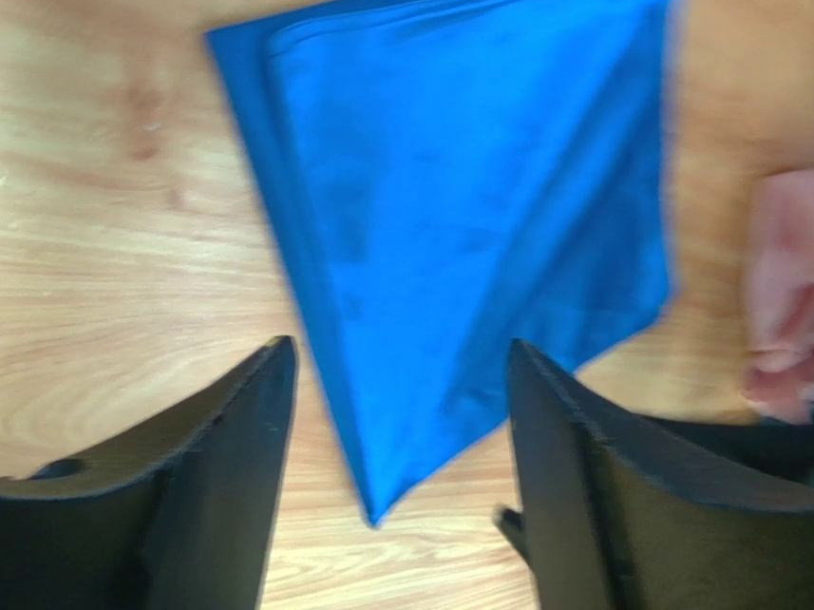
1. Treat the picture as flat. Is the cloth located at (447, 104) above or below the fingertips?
above
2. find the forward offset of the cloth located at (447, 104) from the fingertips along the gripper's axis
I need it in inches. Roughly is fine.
6 inches
